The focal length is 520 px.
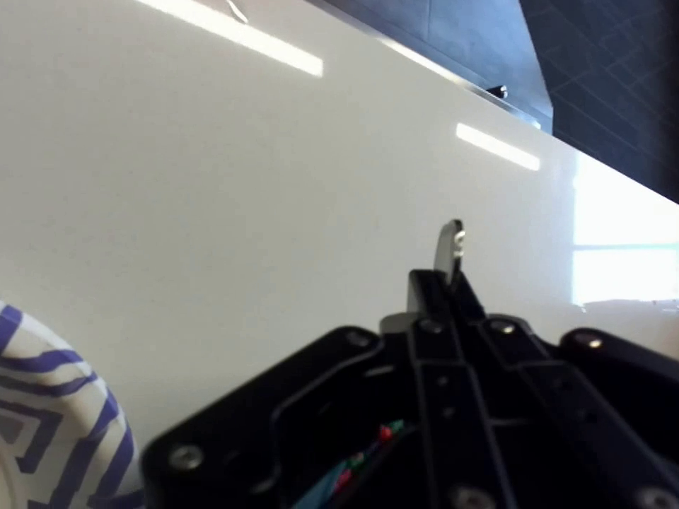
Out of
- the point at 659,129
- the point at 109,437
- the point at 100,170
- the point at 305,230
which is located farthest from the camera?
the point at 659,129

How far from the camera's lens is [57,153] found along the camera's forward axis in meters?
0.170

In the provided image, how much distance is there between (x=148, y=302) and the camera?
191mm

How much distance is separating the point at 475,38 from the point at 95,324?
6.545 ft

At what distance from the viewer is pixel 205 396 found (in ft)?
0.676

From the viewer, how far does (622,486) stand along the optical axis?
70 mm

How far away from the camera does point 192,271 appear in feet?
0.666

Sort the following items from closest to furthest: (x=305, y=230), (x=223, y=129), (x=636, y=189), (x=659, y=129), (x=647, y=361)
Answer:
(x=647, y=361), (x=223, y=129), (x=305, y=230), (x=636, y=189), (x=659, y=129)

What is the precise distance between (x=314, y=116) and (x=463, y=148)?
0.406 ft

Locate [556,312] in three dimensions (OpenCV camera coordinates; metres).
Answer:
(0.175, 0.047, 0.420)

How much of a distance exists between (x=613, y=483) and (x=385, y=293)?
0.686ft

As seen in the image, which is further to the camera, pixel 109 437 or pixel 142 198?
pixel 142 198

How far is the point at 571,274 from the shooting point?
440 millimetres

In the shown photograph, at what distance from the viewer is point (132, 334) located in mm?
187

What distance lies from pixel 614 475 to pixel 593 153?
2.881 meters

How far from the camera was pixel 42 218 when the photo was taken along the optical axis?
16.7 cm

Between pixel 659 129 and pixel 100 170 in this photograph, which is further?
pixel 659 129

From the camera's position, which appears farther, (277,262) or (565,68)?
(565,68)

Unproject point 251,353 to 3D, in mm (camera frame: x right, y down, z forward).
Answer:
(-38, 42, 221)

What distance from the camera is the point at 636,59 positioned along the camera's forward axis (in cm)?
299.6

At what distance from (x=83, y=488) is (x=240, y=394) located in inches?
3.32

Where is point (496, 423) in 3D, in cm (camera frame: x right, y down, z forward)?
(3.0, 3.2, 9.8)
